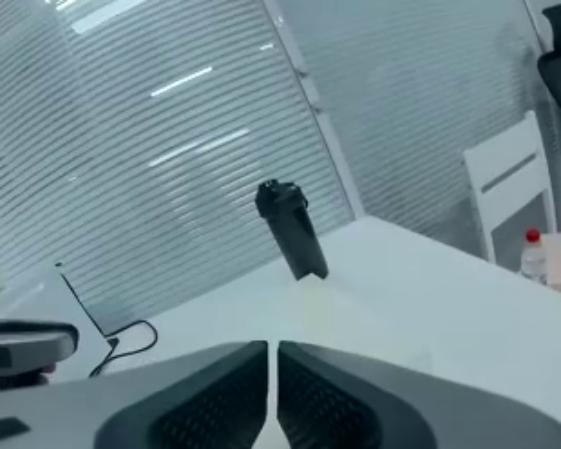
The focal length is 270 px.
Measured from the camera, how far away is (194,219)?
674mm

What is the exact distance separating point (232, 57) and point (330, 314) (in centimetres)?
62.5

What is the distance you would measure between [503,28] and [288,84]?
0.917 meters

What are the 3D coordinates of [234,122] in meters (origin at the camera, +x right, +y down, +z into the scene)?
(-0.115, -0.254, 0.646)

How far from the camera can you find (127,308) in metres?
0.680

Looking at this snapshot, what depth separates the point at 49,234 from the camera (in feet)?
1.994

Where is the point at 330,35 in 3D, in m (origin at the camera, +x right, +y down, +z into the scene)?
(0.134, -0.501, 0.630)

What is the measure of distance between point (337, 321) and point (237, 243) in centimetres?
37.4

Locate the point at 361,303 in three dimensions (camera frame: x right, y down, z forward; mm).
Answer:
(127, 125, 417)

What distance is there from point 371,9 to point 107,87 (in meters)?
0.751

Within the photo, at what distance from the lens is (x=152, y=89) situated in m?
0.593

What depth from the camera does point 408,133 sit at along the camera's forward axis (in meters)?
0.726

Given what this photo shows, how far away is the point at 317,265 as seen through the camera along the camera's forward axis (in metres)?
0.518

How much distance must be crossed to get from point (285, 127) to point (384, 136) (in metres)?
0.282

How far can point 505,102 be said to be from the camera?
2.550ft

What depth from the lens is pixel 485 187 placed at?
641 millimetres

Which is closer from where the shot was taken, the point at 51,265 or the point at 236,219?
the point at 51,265

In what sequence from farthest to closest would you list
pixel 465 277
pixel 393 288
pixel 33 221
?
pixel 33 221 > pixel 393 288 > pixel 465 277

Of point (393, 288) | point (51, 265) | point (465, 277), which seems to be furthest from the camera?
point (51, 265)

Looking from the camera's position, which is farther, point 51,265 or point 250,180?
point 250,180

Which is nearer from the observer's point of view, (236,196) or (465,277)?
(465,277)

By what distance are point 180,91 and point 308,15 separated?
39.3cm

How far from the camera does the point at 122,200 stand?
63.1cm
